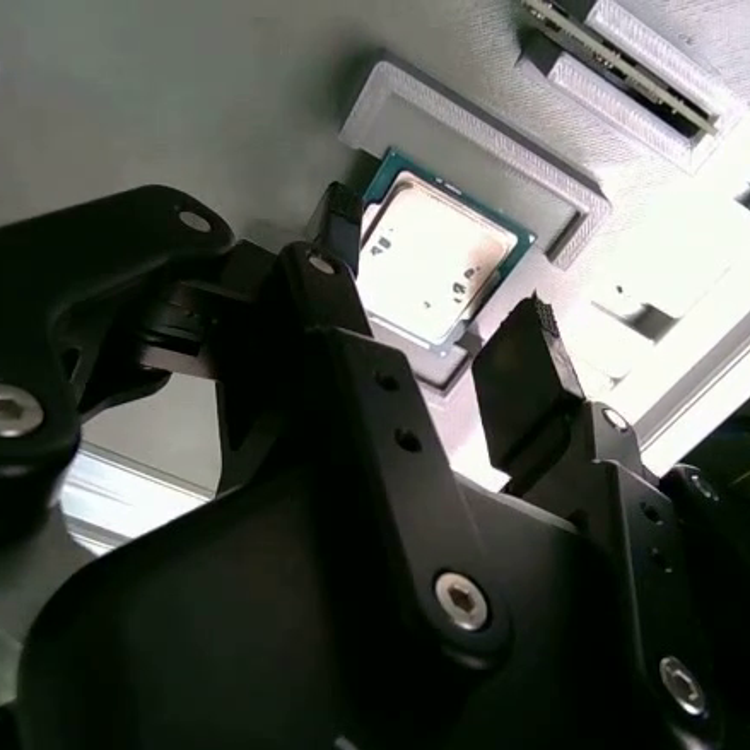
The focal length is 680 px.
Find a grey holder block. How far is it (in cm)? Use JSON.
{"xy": [407, 111], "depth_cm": 13.5}
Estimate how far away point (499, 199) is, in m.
0.146
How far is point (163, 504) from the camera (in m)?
0.227
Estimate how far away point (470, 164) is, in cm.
14.1
